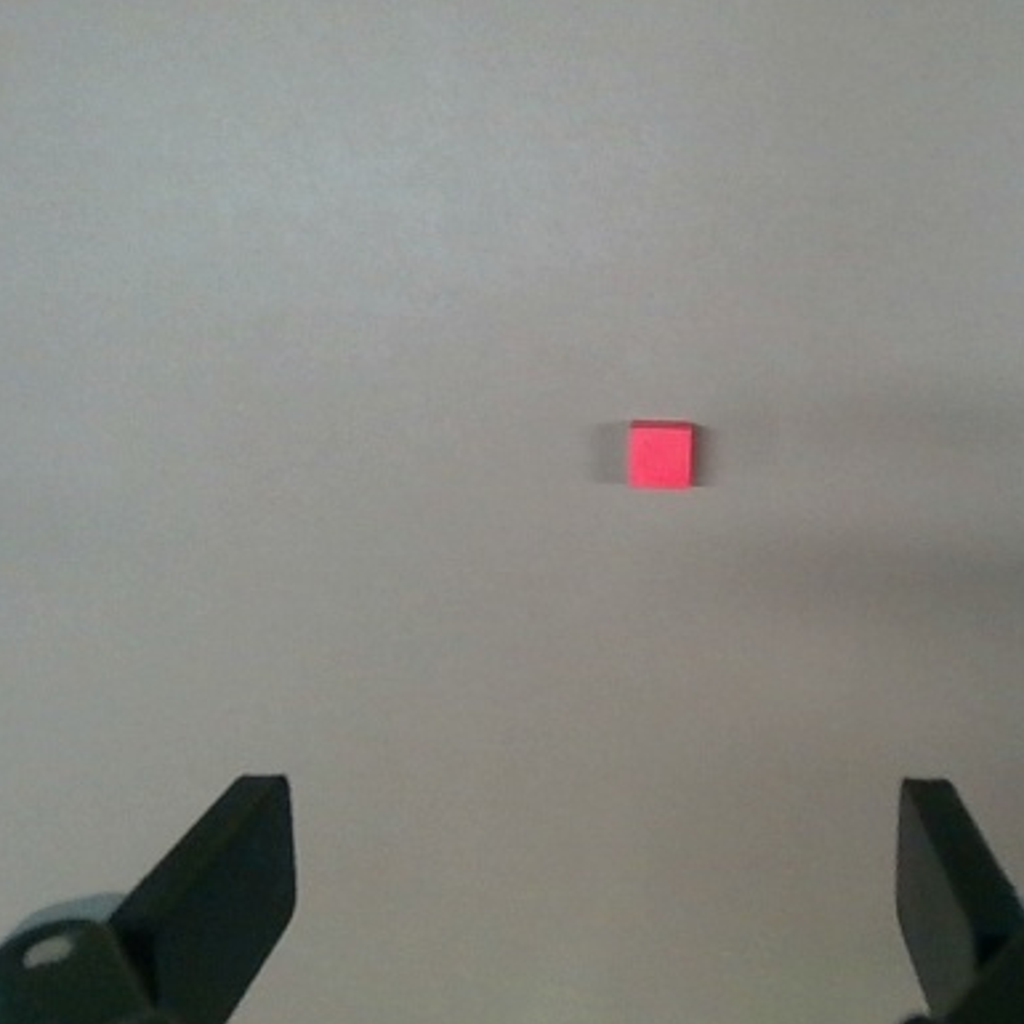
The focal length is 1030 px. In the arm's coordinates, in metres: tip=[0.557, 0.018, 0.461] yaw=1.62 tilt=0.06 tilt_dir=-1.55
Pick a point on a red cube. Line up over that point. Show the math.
Red cube: pixel (658, 458)
Where the gripper would land: (690, 492)
Offset right in the image ≈ -0.017 m
Offset up in the image ≈ 0.023 m
Image right, in the arm's axes = (cos(yaw), sin(yaw)) = (cos(1.62), sin(1.62)) = (-0.049, 0.999)
Image up, in the arm's axes = (-sin(yaw), cos(yaw)) = (-0.999, -0.049)
Move = offset right × image right + offset up × image up = -0.017 × (-0.049, 0.999) + 0.023 × (-0.999, -0.049) = (-0.022, -0.018) m
Goal = tip + move = (0.557, 0.018) + (-0.022, -0.018) = (0.535, 0.000) m
Length of the move = √((-0.022)² + (-0.018)²) = 0.028 m
Lined up before the move (within 0.02 m)? 0.028 ≥ 0.02, so no
